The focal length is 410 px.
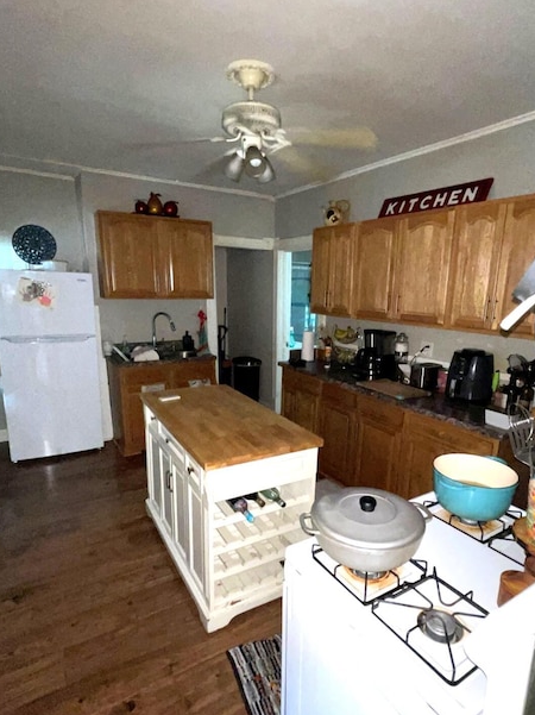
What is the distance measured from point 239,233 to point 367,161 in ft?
5.71

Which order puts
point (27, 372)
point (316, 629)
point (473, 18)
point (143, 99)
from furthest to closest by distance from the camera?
1. point (27, 372)
2. point (143, 99)
3. point (473, 18)
4. point (316, 629)

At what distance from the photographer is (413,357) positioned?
10.5ft

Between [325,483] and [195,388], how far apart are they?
134 cm

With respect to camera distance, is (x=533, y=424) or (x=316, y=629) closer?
(x=316, y=629)

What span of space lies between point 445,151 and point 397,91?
0.93 metres

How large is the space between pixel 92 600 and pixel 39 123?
2.91 m

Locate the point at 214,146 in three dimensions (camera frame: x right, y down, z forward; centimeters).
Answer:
(-38, -153, 320)

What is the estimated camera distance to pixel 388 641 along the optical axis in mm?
747

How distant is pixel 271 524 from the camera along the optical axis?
200 centimetres

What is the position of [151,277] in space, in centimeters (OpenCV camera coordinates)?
(-108, -72, 402)

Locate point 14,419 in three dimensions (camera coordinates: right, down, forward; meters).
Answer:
(-2.15, 0.55, 3.63)

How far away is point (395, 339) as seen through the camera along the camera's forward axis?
3359mm

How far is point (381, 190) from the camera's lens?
136 inches

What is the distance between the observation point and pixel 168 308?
4513 millimetres

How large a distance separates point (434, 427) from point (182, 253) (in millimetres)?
2879

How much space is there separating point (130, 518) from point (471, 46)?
10.5ft

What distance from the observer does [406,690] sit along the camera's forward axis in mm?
708

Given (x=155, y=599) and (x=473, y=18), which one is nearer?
(x=473, y=18)

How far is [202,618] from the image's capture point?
6.40 feet

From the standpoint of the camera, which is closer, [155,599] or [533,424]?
[533,424]

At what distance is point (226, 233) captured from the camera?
467cm

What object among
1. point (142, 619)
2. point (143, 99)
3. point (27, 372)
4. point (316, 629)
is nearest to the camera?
point (316, 629)
